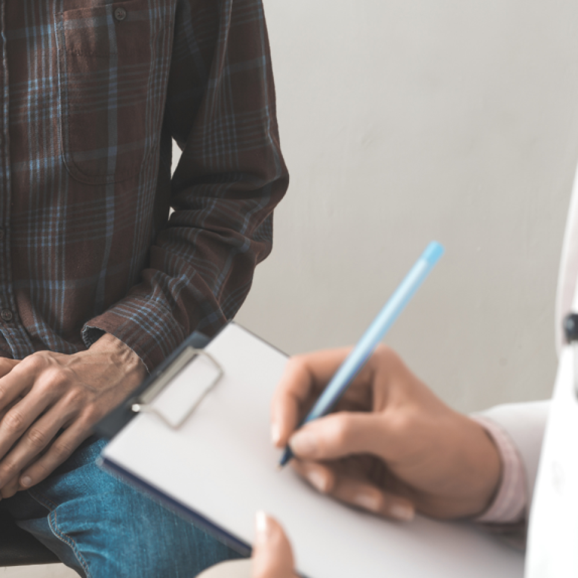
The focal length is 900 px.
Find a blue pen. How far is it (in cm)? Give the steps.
Position in the image: (372, 338)
Opposite edges: (279, 466), (439, 244)
Apparent size = √((439 - 279)² + (466 - 244)²) = 274 px
Actual size ≈ 15.7 cm
Distance from the camera = focal length × actual size / apparent size = 900 × 15.7 / 274 = 51.6 cm
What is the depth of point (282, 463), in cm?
53.5
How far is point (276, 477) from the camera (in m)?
0.538
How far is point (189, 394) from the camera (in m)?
0.547
